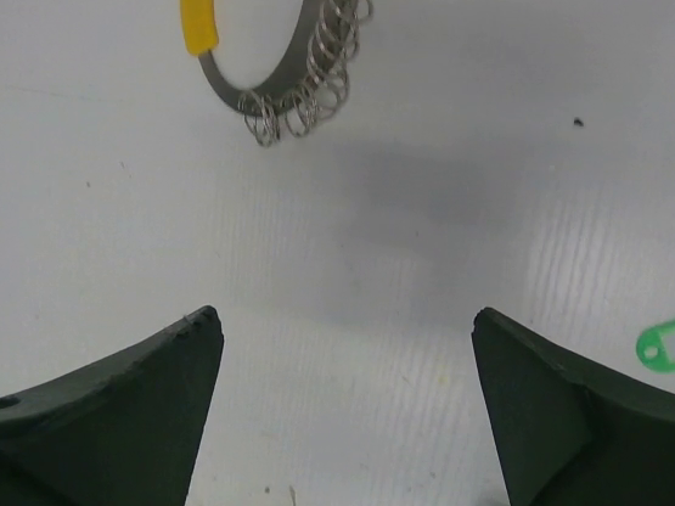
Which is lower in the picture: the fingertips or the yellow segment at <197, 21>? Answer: the fingertips
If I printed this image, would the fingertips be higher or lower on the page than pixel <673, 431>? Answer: higher
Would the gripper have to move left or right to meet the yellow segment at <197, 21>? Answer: left
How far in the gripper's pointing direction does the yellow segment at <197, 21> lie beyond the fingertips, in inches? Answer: 6.7
